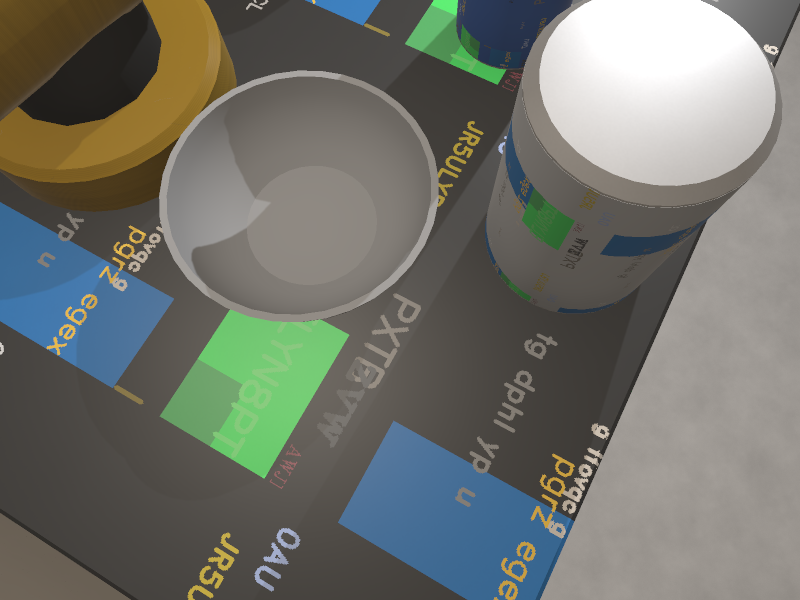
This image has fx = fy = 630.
(1) Need the farther of the can near column 625, row 146 and the bowl near column 299, row 196 from the camera.
Solution: Farther: the bowl
(2) Need the farther of pixel column 541, row 219 and pixel column 216, row 238 from the camera.
Solution: Farther: pixel column 216, row 238
(3) Need the farther of pixel column 64, row 416 and pixel column 322, row 36 from the camera.
Solution: Farther: pixel column 322, row 36
(4) Need the farther of pixel column 693, row 22 and pixel column 789, row 410 from the camera.
Solution: Farther: pixel column 789, row 410
(5) In this picture, how far from the camera is pixel column 410, row 566 (metres)?
Solution: Roughly 0.241 metres from the viewpoint.
